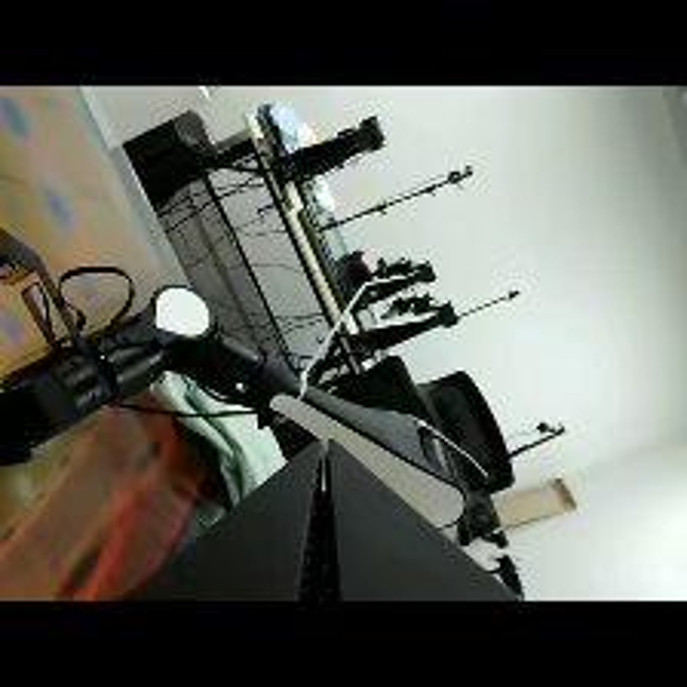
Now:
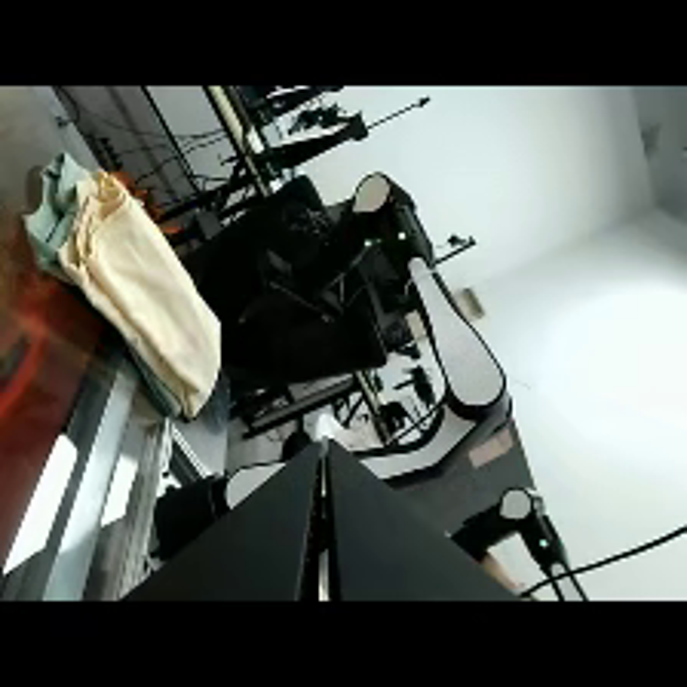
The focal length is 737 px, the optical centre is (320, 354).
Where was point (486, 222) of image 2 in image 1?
[576, 412]
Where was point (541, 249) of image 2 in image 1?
[635, 443]
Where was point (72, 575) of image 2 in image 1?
out of view
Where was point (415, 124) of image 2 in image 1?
[504, 317]
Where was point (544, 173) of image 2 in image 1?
[636, 366]
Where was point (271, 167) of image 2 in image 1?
[364, 348]
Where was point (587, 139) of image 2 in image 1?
[679, 335]
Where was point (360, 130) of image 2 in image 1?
[449, 318]
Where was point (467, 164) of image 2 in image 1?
[557, 354]
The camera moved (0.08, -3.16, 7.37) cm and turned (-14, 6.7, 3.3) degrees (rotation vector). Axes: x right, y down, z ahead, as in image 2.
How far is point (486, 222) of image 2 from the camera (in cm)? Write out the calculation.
In image 1: (576, 412)
Lens distortion: small
Without the rotation = (576, 412) rotated by (14, -6.7, -3.3) degrees = (483, 219)
Shift in x = 483 - 486 = -3 px, too small to triangulate
Estimated depth ≈ 541.1 cm
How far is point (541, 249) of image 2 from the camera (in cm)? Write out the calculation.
In image 1: (635, 443)
Lens distortion: small
Without the rotation = (635, 443) rotated by (14, -6.7, -3.3) degrees = (537, 247)
Shift in x = 537 - 541 = -4 px, too small to triangulate
Estimated depth ≈ 559.9 cm
